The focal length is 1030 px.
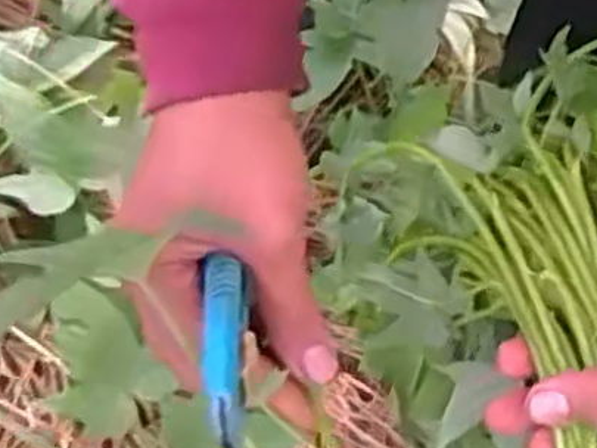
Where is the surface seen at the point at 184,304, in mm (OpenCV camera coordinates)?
(-40, 29, 375)

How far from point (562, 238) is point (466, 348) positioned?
7.9 centimetres

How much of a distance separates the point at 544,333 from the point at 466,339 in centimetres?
8.2

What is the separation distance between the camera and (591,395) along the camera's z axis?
37.8 centimetres

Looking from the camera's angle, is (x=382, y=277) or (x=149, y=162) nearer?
(x=149, y=162)

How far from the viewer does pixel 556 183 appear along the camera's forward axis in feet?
1.545

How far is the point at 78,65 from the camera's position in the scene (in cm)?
85.0

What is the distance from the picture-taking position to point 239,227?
36.5cm

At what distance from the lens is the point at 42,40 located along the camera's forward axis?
882 millimetres

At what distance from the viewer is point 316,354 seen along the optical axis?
391mm

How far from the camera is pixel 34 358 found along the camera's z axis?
825 millimetres

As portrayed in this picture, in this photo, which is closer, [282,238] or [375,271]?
[282,238]

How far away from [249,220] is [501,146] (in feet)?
0.852

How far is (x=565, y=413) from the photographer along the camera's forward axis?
38.4cm

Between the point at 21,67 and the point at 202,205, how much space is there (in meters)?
0.545

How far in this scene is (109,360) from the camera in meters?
0.729

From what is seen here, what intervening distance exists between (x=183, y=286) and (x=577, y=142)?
0.213 metres

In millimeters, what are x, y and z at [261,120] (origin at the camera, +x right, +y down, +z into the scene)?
(-13, -38, 378)

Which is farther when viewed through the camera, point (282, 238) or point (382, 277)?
point (382, 277)

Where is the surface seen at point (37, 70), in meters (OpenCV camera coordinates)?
(-0.208, -0.123, 0.862)

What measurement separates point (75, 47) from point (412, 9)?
27.8cm
